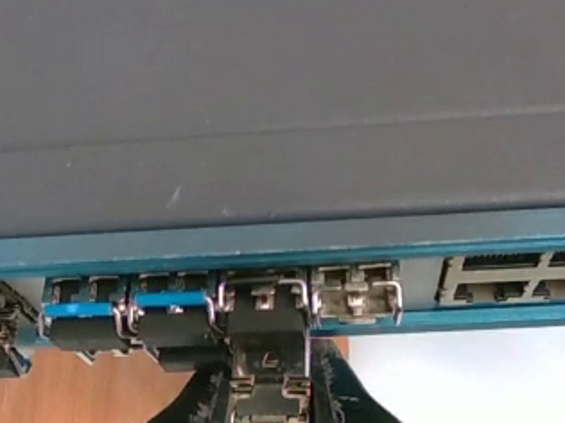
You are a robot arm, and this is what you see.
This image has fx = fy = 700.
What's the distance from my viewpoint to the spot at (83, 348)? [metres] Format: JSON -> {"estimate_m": 0.115}
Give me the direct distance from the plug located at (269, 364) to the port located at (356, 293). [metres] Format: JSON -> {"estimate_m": 0.022}
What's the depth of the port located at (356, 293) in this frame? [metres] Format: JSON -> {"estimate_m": 0.108}
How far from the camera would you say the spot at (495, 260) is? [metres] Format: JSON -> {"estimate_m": 0.116}
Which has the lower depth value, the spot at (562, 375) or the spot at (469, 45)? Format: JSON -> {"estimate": "spot at (469, 45)"}
